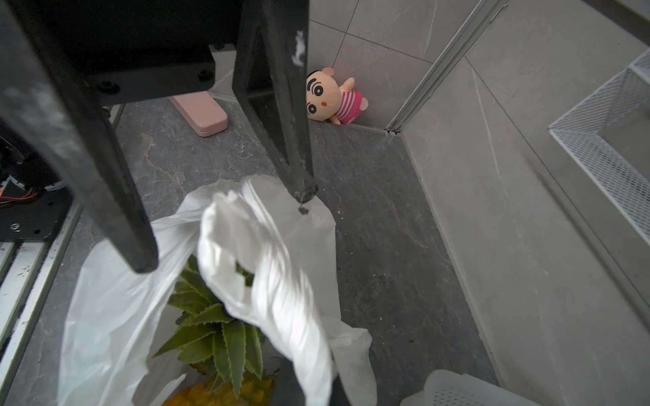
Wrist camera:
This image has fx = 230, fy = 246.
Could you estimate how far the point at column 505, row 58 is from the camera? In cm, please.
47.5 cm
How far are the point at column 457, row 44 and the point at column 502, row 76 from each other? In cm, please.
14.6 cm
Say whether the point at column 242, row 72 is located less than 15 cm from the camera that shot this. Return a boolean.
true
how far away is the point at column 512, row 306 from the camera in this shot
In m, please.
0.430 m
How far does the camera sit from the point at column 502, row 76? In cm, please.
47.9 cm
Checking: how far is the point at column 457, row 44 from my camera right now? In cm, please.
55.7 cm
